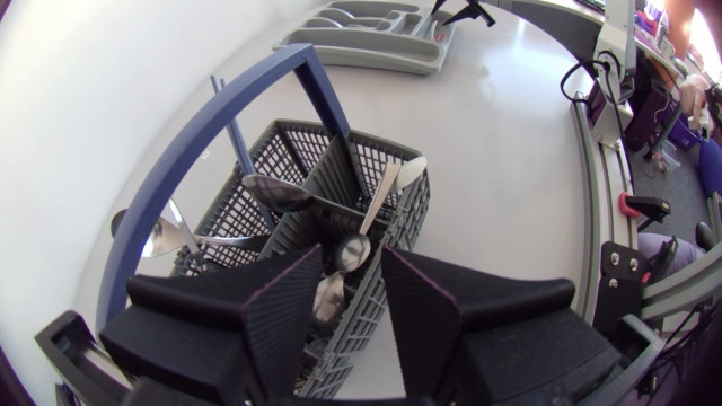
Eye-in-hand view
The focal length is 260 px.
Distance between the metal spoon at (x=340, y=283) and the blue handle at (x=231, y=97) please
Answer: About 12.5 centimeters.
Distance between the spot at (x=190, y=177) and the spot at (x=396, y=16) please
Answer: About 56.4 centimeters.
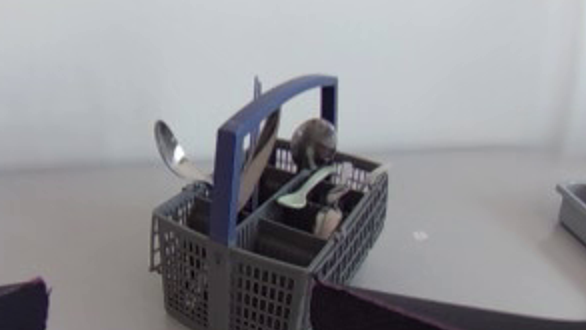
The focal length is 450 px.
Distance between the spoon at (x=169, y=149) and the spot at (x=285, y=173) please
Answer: About 12.0 centimeters.
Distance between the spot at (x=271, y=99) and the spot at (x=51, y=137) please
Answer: About 49.0 centimeters.
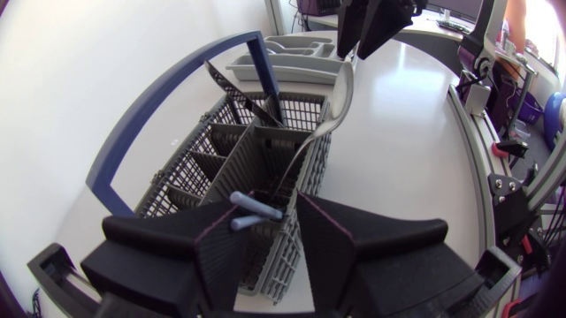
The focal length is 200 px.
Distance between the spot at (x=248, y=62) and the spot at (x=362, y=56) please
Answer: About 47.4 centimeters.
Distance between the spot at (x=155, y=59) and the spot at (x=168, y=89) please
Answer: About 66.6 centimeters.
